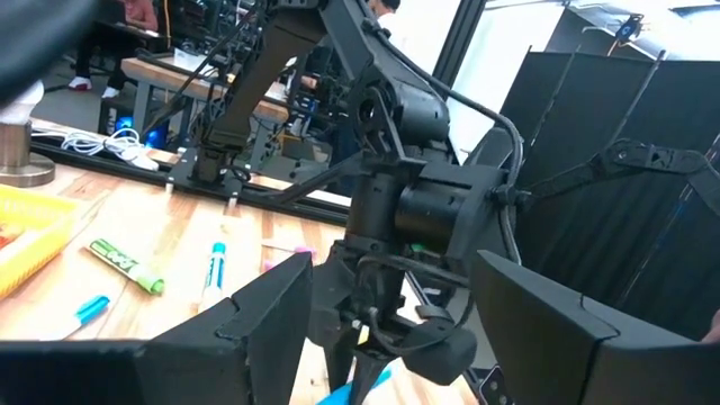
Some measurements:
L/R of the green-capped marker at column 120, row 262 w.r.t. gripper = left
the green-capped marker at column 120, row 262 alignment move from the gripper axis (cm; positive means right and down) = (-28.1, 14.2)
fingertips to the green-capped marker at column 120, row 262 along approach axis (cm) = 26.0
